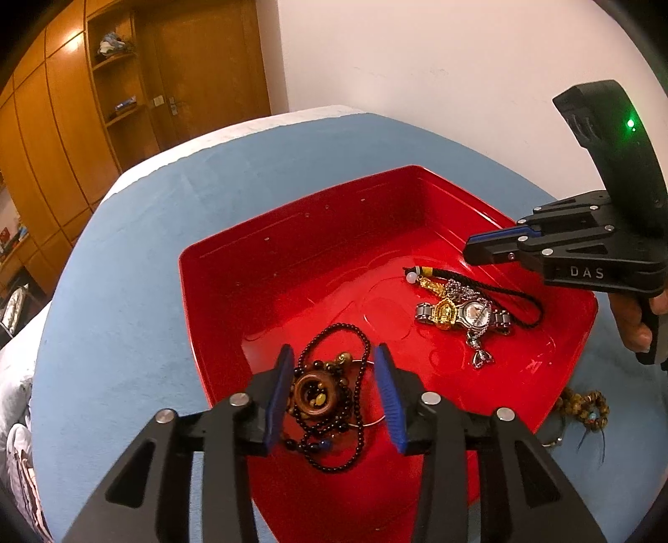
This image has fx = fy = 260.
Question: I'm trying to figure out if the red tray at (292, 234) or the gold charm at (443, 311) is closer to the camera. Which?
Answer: The gold charm.

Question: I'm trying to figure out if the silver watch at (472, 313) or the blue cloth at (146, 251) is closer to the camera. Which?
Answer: The silver watch.

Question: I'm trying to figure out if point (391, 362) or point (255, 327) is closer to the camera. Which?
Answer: Point (391, 362).

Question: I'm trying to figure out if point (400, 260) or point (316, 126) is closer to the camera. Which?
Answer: Point (400, 260).

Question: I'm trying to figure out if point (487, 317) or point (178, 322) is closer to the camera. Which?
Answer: Point (487, 317).

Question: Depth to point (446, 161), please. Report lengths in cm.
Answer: 43.0 centimetres.

